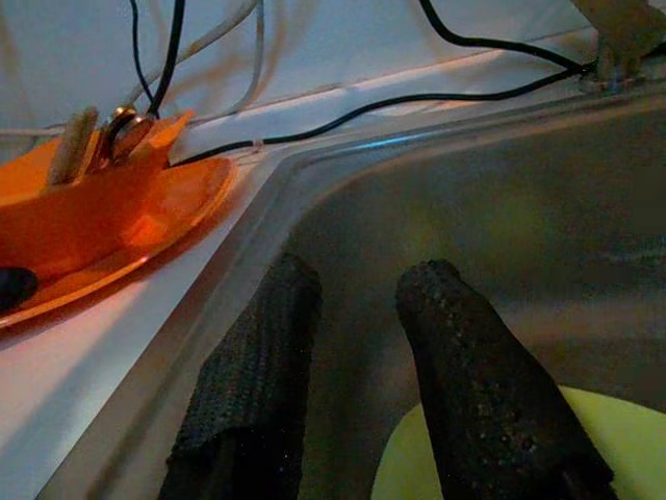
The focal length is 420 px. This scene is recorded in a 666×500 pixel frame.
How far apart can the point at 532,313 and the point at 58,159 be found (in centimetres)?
33.5

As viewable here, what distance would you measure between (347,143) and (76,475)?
280 mm

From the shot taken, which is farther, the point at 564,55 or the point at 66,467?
the point at 564,55

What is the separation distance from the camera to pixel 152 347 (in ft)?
0.561

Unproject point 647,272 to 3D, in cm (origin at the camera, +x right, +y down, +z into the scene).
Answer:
(24.8, 2.0, 32.5)

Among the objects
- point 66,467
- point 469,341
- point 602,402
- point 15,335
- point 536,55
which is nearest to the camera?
point 469,341

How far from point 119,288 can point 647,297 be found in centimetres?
37.8

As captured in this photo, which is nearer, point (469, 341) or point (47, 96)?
point (469, 341)

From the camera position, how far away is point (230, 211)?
11.39 inches

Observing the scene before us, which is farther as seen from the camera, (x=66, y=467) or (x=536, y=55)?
(x=536, y=55)

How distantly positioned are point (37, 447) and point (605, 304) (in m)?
0.370

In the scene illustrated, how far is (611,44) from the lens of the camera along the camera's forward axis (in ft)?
0.885

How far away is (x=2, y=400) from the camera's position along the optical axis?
0.164 metres

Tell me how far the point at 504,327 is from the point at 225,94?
14.98 inches

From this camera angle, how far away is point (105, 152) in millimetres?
202

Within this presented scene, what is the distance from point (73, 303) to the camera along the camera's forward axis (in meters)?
0.225

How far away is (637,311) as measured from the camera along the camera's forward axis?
324 mm

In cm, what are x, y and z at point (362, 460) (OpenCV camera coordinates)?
(1.9, 13.1, 25.4)

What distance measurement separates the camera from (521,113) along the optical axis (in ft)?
1.006

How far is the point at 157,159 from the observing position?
0.240 m

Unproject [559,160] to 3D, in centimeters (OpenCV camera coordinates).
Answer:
(16.2, -6.1, 29.5)

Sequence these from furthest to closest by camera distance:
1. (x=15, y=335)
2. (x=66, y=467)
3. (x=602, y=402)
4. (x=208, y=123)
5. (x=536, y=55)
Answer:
(x=208, y=123) → (x=536, y=55) → (x=602, y=402) → (x=15, y=335) → (x=66, y=467)

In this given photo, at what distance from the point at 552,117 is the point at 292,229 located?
202 mm
